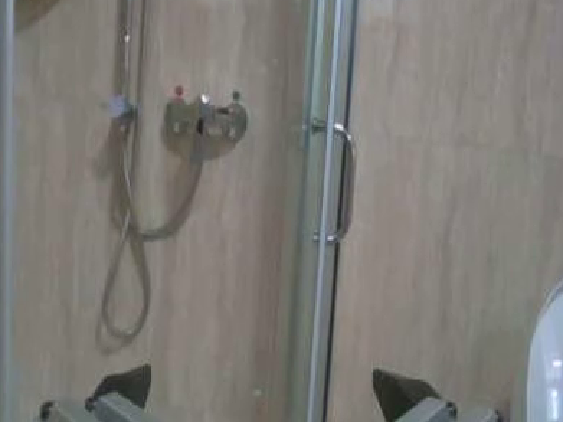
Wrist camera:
What distance separates the point at <144, 9> from the camera? Answer: Close to 115.5cm.
Please estimate how far the point at <545, 150> lies from the point at <203, 291>. Answer: It's about 92.8cm.
In this picture, how far from the camera is the point at <167, 143>? Answer: It's 116.8cm away.
In this picture, how far from the camera is the point at <195, 186>? Answer: 117.8cm, roughly.
Compute the depth of the point at <203, 291> in camera coordinates. Answer: I'd say 118.5cm.
The point at <503, 141> closer than 60cm to the lens? Answer: no
In three-dimensional space, how far apart are the point at <398, 300> and the point at <144, 9>? Answer: It's about 85.0cm.
